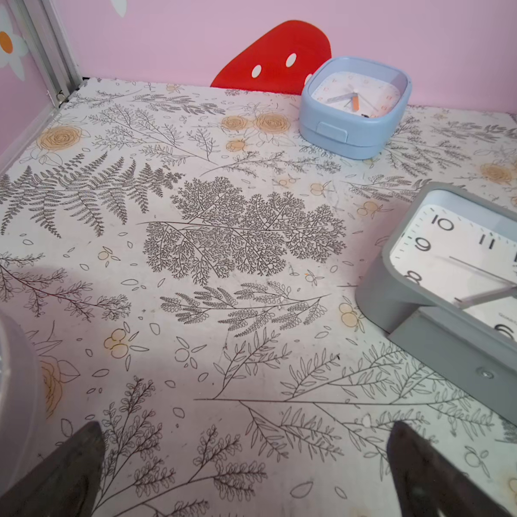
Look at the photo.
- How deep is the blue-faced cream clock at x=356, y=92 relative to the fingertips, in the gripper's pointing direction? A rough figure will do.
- Approx. 26 cm.
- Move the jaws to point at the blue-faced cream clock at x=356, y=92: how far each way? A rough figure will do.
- Right by 10 cm, up by 10 cm.
